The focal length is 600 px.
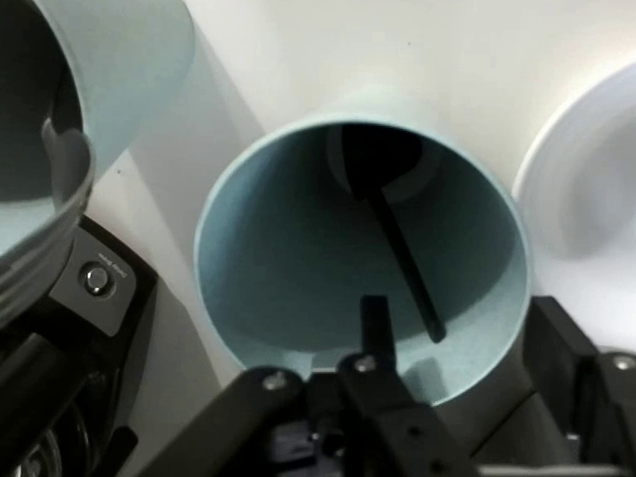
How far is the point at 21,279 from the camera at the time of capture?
12.5 centimetres

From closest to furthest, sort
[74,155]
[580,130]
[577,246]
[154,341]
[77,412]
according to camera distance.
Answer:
[74,155]
[580,130]
[577,246]
[77,412]
[154,341]

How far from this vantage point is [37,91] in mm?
243

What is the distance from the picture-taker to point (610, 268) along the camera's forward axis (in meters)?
0.270

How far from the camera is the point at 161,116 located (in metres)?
0.284

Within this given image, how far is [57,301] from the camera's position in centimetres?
28.5

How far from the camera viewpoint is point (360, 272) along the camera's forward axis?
0.753ft

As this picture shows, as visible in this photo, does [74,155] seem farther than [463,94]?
No

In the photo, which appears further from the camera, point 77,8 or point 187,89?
point 187,89

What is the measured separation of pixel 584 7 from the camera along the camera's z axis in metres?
0.235

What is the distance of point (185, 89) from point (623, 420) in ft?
0.761

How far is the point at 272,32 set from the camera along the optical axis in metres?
0.259

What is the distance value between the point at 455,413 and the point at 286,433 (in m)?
0.241

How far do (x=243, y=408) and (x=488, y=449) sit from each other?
0.620ft

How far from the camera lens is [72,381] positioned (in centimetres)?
23.9

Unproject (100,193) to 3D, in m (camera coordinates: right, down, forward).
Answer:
(-0.107, -0.022, 0.306)

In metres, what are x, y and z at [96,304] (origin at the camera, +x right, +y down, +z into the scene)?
(-0.105, 0.032, 0.293)

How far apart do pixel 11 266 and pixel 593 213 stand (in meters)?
0.232

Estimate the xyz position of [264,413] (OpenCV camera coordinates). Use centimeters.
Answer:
(-0.9, 3.1, 10.7)

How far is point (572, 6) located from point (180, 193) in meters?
0.191

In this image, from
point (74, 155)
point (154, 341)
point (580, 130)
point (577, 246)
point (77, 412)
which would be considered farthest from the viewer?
point (154, 341)

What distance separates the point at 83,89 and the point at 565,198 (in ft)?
0.650

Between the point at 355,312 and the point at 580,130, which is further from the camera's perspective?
the point at 580,130
